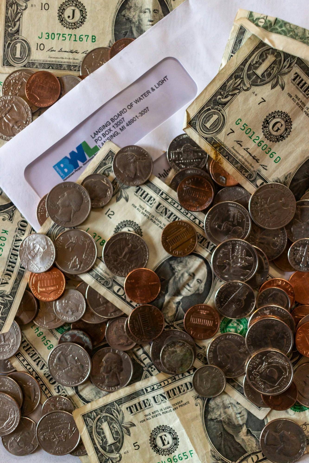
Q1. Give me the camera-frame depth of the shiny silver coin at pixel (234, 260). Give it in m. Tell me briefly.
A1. Depth: 0.241 m.

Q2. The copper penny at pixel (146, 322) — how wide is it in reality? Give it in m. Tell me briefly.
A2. 0.019 m, roughly.

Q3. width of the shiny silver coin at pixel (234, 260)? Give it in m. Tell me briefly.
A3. I'd say 0.024 m.

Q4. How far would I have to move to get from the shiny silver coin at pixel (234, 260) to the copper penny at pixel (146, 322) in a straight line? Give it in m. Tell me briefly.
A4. About 0.056 m, straight-line.

